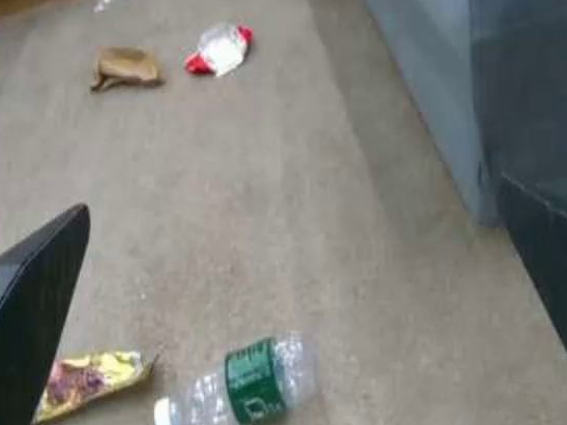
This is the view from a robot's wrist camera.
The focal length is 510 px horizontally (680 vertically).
**Question:** Find the real distance, not the image one, between the yellow-brown snack wrapper at x=88, y=381 and the tan paper wad. (in centimeters) No need to be exact. Answer in JSON.
**Answer:** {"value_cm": 62}

**Question:** From end to end, how long is the red-and-white wrapper at x=219, y=50 in centimeters? No need to be exact. Answer in JSON.
**Answer:** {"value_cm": 12}

